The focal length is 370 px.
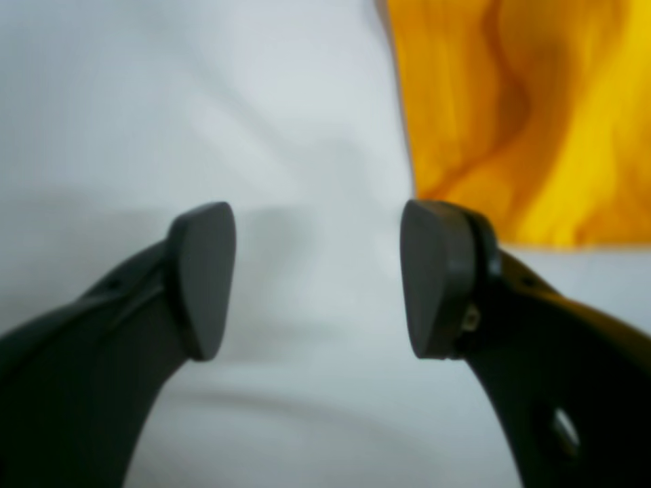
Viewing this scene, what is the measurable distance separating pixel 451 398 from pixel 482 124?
5.35 inches

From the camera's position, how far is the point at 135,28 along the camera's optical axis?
0.233 metres

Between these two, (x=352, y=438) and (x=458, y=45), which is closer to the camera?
(x=458, y=45)

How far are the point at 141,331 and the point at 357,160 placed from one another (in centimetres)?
13.9

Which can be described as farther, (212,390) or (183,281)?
(212,390)

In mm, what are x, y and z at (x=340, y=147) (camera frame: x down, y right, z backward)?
(-50, 8, -192)

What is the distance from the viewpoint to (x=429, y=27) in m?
0.163

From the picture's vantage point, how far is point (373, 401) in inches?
8.31

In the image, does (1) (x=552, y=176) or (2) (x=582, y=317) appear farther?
(1) (x=552, y=176)

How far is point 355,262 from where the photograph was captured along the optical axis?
20.0 cm

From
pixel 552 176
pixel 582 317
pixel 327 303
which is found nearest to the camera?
pixel 582 317

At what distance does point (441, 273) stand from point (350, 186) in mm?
121

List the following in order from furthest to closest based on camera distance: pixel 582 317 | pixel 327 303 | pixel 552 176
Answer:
pixel 327 303 > pixel 552 176 > pixel 582 317

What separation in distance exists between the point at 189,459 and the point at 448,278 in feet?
1.018

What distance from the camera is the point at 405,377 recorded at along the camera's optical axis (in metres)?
0.200

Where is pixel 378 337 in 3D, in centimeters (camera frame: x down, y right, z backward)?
(5.2, 2.9, -20.3)

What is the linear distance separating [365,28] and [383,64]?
0.019 m

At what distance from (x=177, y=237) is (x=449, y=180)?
0.129 metres

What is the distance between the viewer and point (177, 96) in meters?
0.231

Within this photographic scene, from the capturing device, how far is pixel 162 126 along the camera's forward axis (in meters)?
0.241

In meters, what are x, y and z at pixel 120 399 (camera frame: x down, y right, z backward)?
(0.031, -0.041, -0.073)

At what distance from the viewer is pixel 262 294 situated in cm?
23.3

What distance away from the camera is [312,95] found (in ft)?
0.632
